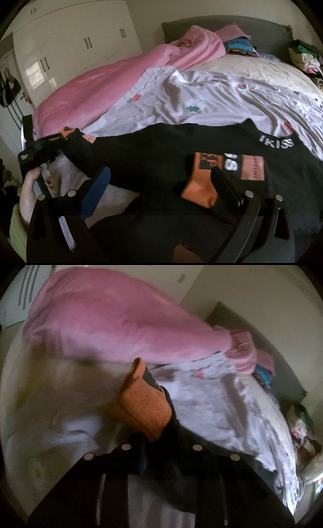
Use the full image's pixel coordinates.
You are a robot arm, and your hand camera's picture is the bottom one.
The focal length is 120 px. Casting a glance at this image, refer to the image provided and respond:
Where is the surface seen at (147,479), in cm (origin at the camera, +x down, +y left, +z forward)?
(10.8, 1.8, 13.0)

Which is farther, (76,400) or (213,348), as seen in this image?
(213,348)

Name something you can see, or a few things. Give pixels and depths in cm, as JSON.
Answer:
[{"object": "orange cuff", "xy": [141, 406], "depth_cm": 9.5}]

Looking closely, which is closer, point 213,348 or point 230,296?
point 213,348

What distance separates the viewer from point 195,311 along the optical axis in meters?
1.920

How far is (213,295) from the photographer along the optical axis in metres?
1.591

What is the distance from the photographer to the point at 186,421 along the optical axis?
231mm

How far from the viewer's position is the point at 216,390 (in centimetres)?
39.9

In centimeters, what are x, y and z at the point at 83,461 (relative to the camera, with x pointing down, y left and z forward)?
(4.6, 5.3, 6.4)

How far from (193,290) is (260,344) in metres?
1.617

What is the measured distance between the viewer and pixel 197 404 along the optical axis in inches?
11.20

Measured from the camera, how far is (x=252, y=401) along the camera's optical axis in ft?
1.719

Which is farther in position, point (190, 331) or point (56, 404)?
point (190, 331)

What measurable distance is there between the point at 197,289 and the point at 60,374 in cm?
267.7

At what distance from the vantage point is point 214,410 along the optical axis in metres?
0.307

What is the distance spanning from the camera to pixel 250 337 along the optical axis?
100.9 cm

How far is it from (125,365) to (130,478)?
9.37 inches

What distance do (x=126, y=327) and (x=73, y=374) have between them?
139 mm
